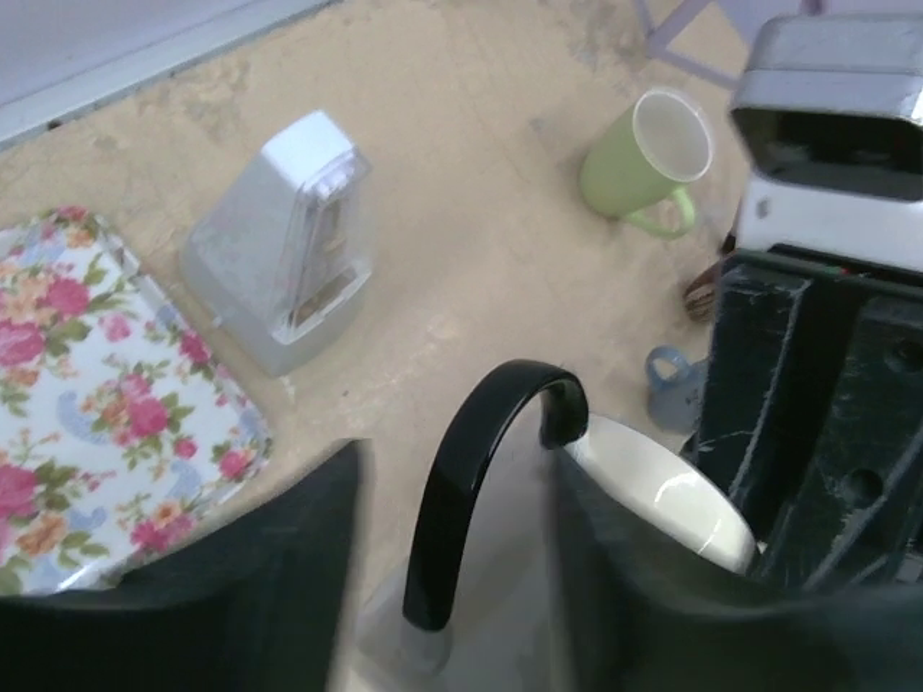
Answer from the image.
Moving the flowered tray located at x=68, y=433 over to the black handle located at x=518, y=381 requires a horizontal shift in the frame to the right.
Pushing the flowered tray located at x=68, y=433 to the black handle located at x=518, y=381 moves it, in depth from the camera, closer
